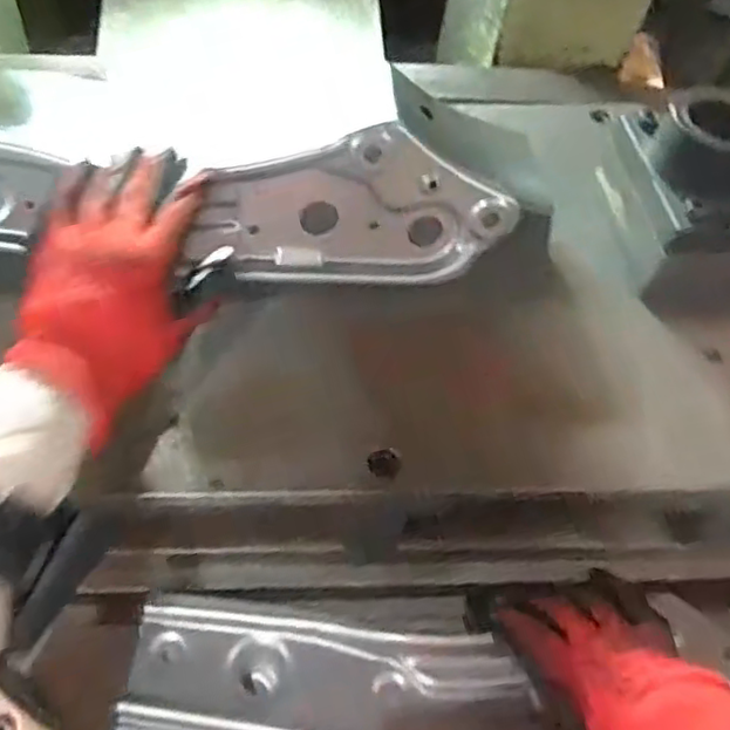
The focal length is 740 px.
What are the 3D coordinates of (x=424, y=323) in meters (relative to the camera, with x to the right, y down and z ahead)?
(0.039, -0.033, 0.531)

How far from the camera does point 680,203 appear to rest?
0.53 m

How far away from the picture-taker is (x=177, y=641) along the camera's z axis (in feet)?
1.62

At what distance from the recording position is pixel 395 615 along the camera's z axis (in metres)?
0.56

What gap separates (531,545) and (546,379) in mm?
124

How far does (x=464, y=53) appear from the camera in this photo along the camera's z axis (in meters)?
1.02

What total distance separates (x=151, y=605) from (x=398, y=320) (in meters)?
0.25

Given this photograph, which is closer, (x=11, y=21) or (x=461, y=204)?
(x=461, y=204)

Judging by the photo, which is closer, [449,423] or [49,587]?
[49,587]

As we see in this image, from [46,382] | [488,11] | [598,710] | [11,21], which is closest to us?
[46,382]

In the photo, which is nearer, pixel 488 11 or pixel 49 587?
pixel 49 587

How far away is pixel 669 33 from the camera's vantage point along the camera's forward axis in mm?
2205

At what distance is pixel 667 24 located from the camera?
218.3 cm

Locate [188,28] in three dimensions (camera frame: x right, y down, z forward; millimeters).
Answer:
(-281, -534, 1086)

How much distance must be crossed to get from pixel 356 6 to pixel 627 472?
0.92m

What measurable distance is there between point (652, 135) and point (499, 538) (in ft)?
1.06

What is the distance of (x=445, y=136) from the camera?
0.54 metres

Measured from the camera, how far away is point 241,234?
0.50m

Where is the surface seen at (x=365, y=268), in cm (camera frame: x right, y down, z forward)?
(-0.2, -7.0, 51.6)

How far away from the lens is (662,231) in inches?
21.37

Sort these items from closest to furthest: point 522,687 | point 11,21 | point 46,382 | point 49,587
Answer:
point 46,382 < point 49,587 < point 522,687 < point 11,21

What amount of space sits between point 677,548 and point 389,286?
27.4 centimetres

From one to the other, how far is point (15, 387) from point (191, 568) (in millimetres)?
278
